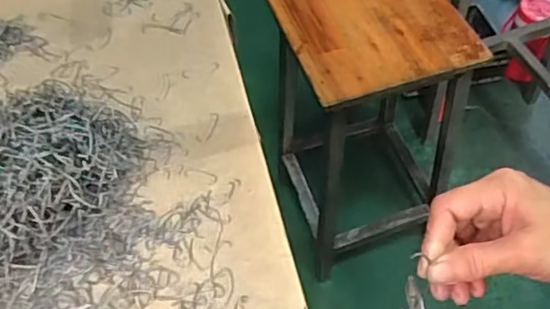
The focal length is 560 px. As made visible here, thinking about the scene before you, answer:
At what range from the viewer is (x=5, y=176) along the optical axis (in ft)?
1.65

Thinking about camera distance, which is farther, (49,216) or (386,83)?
(386,83)

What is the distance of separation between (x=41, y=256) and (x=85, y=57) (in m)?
0.25

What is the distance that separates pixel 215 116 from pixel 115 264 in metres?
0.18

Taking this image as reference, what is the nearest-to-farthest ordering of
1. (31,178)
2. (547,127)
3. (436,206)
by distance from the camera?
(436,206)
(31,178)
(547,127)

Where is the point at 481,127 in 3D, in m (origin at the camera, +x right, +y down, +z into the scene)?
(0.638, -0.083, 1.660)

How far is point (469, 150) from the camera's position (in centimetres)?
164.6

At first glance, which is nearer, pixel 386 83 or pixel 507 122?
pixel 386 83

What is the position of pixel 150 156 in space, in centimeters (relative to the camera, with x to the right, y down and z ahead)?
(-12.0, 0.0, 59.0)

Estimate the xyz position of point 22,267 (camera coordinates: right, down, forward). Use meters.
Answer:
(-0.205, 0.092, 0.523)

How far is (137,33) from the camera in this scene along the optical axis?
0.70 meters

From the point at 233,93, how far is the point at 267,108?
1057 mm

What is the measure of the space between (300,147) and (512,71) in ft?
2.61

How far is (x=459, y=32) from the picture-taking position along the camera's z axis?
95.8 cm

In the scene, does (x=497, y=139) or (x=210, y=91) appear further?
(x=497, y=139)

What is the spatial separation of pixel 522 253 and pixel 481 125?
1.46 m

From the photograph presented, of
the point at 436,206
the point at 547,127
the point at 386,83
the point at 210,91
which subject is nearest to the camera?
the point at 436,206

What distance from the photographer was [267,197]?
0.56 metres

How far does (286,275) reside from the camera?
0.51m

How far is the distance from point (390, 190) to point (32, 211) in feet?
3.88

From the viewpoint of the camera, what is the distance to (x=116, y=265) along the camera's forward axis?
1.729 ft

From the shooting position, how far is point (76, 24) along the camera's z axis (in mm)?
701

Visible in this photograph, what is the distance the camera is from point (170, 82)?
654 millimetres
